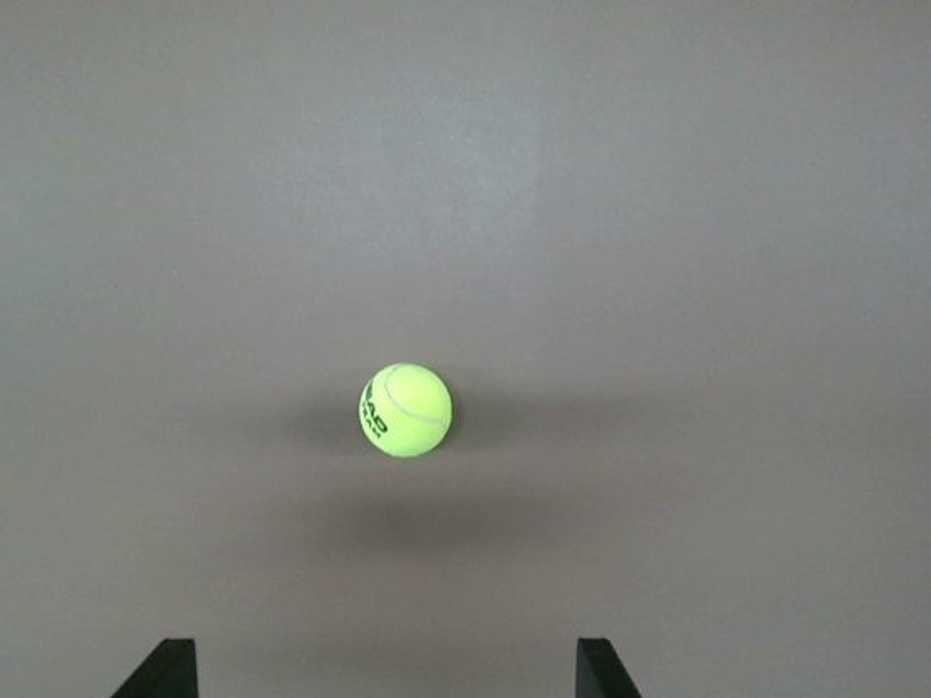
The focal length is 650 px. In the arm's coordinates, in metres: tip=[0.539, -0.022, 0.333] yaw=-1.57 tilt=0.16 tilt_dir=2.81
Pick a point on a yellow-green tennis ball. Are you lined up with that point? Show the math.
Yellow-green tennis ball: at (408, 407)
Going straight down, the gripper lands at: (434, 399)
Offset right in the picture ~ -0.018 m
Offset up in the picture ~ -0.003 m
Picture right, in the arm's axes = (cos(yaw), sin(yaw)) = (cos(-1.57), sin(-1.57)) = (0.001, -1.000)
Picture up, in the arm's axes = (-sin(yaw), cos(yaw)) = (1.000, 0.001)
Move = offset right * picture right + offset up * picture up = -0.018 * (0.001, -1.000) + (-0.003) * (1.000, 0.001) = (-0.003, 0.018) m
New position = tip + move = (0.539, -0.022) + (-0.003, 0.018) = (0.536, -0.004) m
Distance to move = sqrt((-0.003)**2 + 0.018**2) = 0.018 m
Lined up (within 0.02 m)? 0.018 < 0.02, so yes
